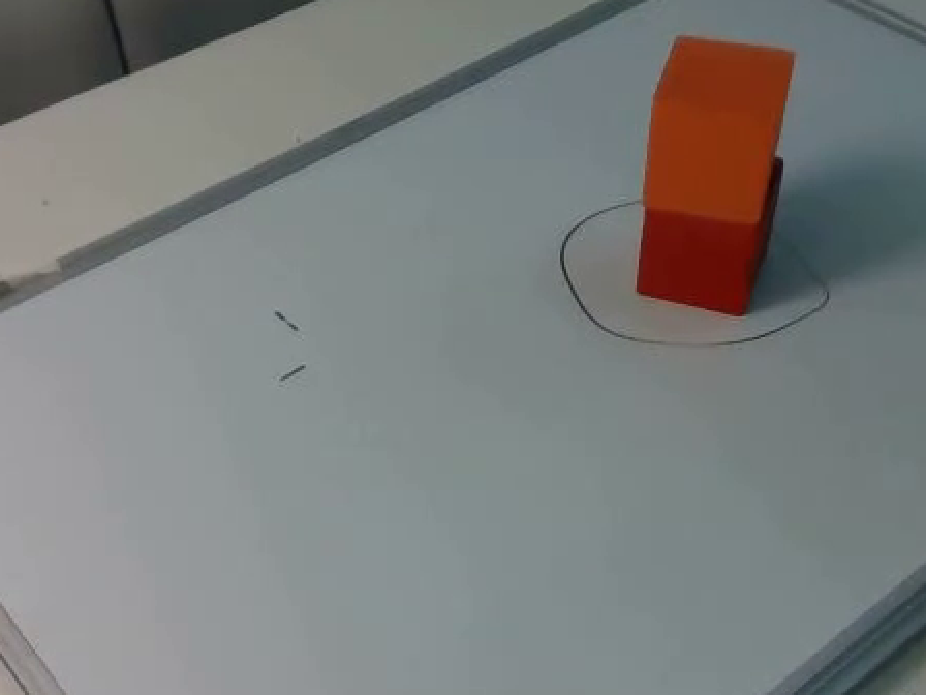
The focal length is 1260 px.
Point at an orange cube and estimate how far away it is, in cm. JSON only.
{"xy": [718, 114], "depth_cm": 48.8}
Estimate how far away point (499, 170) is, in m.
0.640
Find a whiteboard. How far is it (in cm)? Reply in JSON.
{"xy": [515, 545], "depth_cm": 48.0}
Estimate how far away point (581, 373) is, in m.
0.540
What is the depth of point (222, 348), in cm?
55.8
